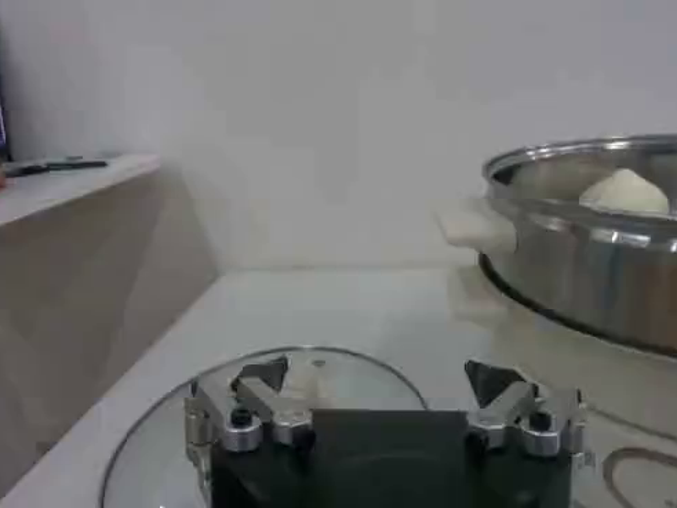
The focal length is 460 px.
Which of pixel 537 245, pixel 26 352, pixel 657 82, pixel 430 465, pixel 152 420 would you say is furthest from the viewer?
pixel 26 352

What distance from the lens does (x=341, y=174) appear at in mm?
720

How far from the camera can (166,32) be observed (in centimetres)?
69.1

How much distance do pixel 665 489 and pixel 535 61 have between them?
540 mm

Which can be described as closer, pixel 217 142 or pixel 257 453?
pixel 257 453

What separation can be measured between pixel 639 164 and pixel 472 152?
10.73 inches

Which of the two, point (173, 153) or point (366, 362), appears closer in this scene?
point (366, 362)

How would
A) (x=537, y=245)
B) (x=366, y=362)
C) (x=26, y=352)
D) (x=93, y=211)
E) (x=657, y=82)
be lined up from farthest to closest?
(x=26, y=352), (x=93, y=211), (x=657, y=82), (x=366, y=362), (x=537, y=245)

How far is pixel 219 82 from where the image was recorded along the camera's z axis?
703 mm

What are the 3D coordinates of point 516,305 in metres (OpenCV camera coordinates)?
(0.117, 0.034, 0.294)

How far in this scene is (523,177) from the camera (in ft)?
1.340

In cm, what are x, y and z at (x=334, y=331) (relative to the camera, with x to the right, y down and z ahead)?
(-0.5, 9.9, 58.1)

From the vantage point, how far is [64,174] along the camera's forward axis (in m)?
0.616

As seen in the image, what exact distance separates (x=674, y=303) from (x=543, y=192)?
8.94 inches

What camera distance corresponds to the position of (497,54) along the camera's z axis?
2.020 feet

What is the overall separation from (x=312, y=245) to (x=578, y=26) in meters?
0.496

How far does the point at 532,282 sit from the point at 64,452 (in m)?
0.430

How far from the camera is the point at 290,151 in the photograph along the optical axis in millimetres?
723

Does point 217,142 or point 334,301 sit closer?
point 334,301

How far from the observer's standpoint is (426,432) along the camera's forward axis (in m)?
0.127

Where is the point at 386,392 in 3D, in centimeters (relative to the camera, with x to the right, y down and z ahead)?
(4.9, 13.9, 45.6)

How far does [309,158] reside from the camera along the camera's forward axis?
72.0 cm

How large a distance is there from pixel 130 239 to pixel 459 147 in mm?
594
